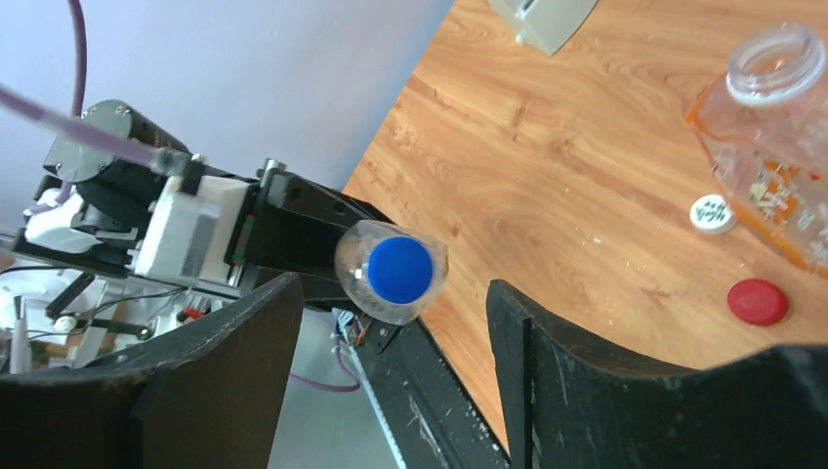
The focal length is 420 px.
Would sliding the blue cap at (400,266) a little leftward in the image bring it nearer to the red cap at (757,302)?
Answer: no
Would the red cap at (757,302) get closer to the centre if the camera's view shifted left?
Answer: no
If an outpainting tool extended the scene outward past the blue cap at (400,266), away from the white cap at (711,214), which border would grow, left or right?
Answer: left
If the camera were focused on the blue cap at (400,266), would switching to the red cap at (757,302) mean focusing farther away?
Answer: yes
